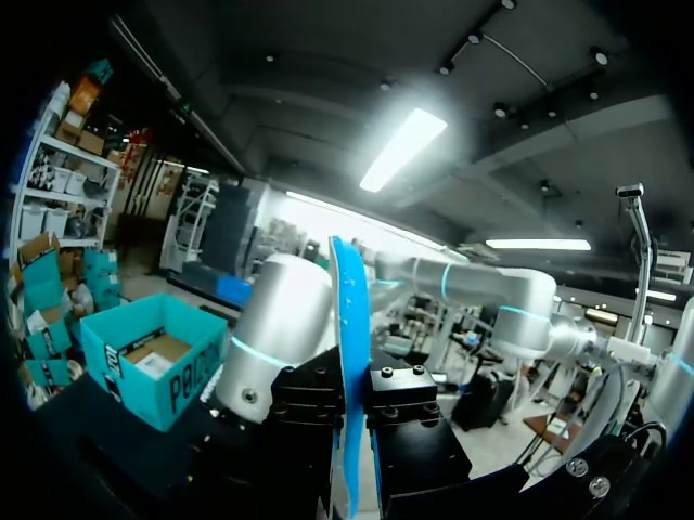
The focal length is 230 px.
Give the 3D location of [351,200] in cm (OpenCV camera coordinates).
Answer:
(-2.5, -133.4, 457.7)

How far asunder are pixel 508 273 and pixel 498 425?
2502mm

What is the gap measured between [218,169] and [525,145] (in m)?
5.065

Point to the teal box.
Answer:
[142,359]

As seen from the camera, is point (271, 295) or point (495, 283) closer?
point (271, 295)

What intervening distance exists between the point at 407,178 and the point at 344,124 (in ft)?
4.330

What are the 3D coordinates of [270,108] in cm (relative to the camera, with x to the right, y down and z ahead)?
(-124.7, -237.7, 270.5)

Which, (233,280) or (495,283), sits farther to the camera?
(233,280)

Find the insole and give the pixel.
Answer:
(347, 314)

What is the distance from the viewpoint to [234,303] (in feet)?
4.472

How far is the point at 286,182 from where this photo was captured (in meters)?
4.451

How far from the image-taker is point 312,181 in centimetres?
450.6

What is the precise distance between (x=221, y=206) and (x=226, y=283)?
74.7 cm

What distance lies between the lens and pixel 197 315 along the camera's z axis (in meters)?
0.635

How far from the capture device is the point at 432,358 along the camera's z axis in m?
2.043

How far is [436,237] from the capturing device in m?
4.742

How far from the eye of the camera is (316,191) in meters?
4.508

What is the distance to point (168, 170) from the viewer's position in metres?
2.990
